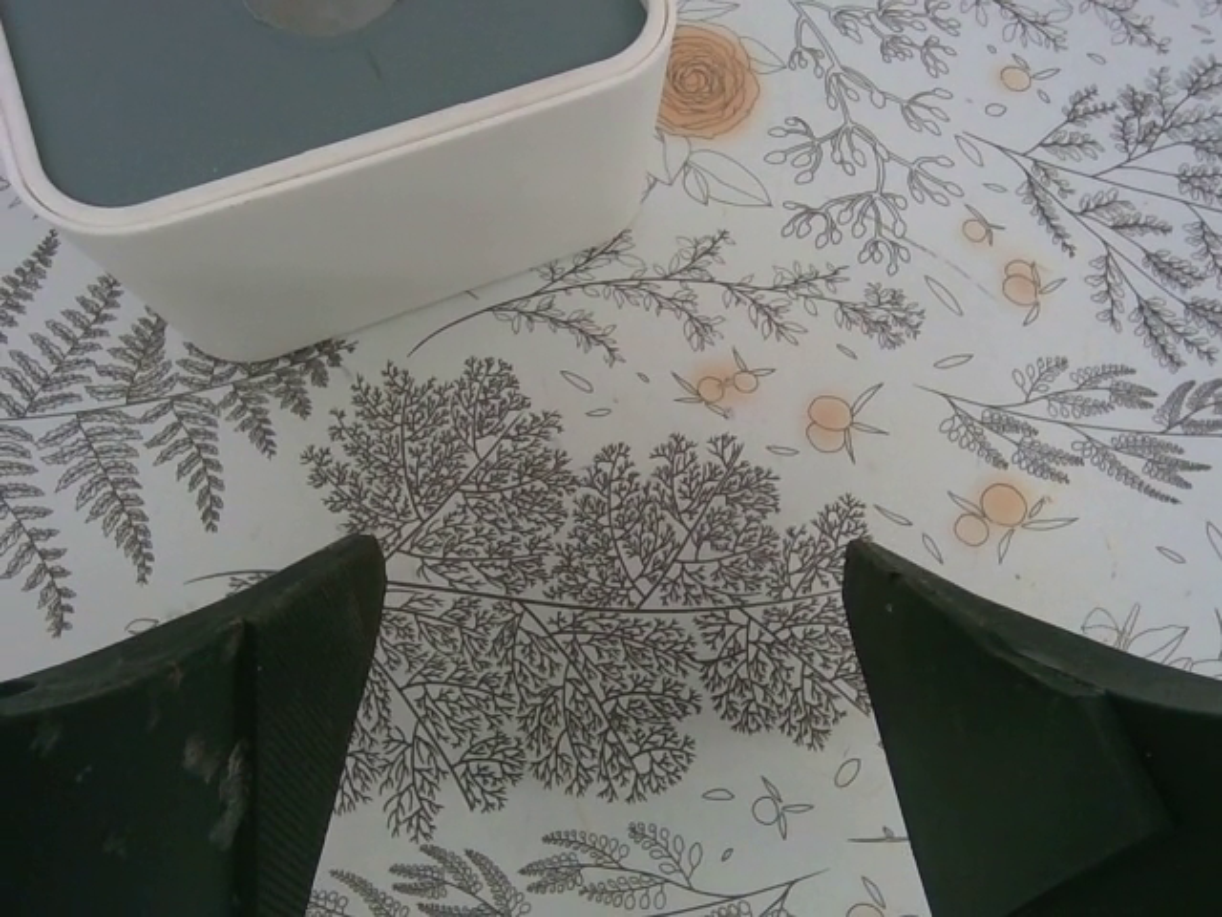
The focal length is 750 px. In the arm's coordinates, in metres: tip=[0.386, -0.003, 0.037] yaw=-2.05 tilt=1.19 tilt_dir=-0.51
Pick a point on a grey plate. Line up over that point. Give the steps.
Grey plate: at (287, 113)
Going straight down, the gripper lands at: (601, 575)
Error right in the image ~ -0.061 m
Error up in the image ~ 0.071 m
Image right, in the arm's axes = (cos(yaw), sin(yaw)) = (cos(-2.05), sin(-2.05)) = (-0.461, -0.887)
Image up, in the arm's axes = (-sin(yaw), cos(yaw)) = (0.887, -0.461)
Move = error right * image right + error up * image up = -0.061 * (-0.461, -0.887) + 0.071 * (0.887, -0.461) = (0.091, 0.021) m
Goal = tip + move = (0.386, -0.003) + (0.091, 0.021) = (0.477, 0.018) m
Distance to move = sqrt(0.091**2 + 0.021**2) = 0.093 m
Lined up to begin with (within 0.02 m)? 0.093 >= 0.02, so no
